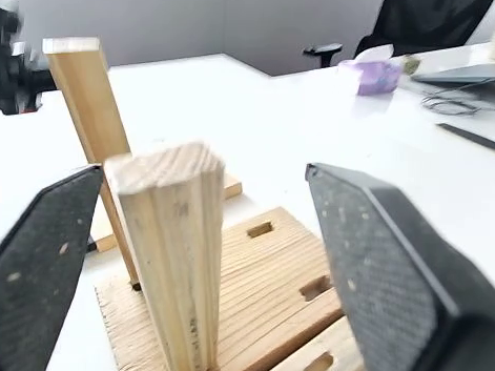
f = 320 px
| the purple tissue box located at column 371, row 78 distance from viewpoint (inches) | 30.2 |
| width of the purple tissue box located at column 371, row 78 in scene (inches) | 3.1 |
